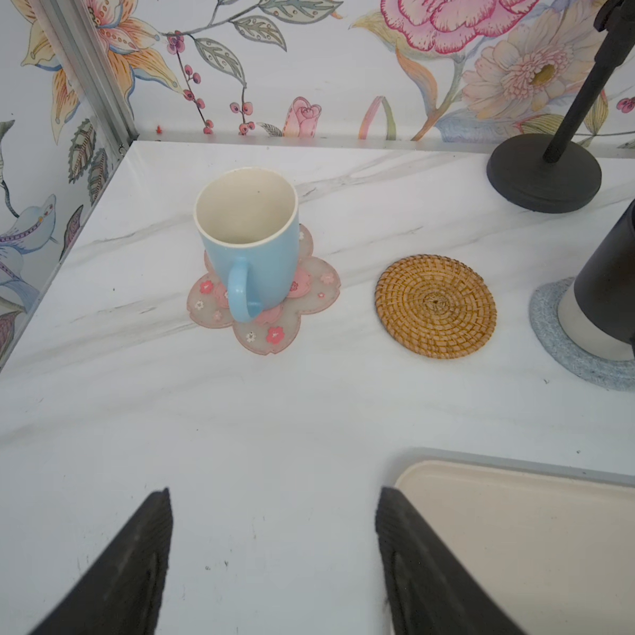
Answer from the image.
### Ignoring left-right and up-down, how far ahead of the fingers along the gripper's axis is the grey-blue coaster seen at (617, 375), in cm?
Approx. 17.0 cm

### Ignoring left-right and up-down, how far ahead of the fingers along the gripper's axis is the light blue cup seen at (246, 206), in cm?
Approx. 26.2 cm

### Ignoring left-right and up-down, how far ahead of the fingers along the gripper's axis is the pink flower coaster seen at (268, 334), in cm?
Approx. 23.1 cm

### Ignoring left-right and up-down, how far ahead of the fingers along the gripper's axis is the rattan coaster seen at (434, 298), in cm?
Approx. 24.3 cm

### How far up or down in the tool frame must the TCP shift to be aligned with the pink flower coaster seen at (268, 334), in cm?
8.4 cm down

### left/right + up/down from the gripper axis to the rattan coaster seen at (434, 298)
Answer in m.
0.155 m to the right; 0.056 m down

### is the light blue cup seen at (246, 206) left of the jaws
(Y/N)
Y

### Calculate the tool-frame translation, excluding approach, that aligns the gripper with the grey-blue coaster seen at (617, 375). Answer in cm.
28.0 cm to the right; 8.7 cm down

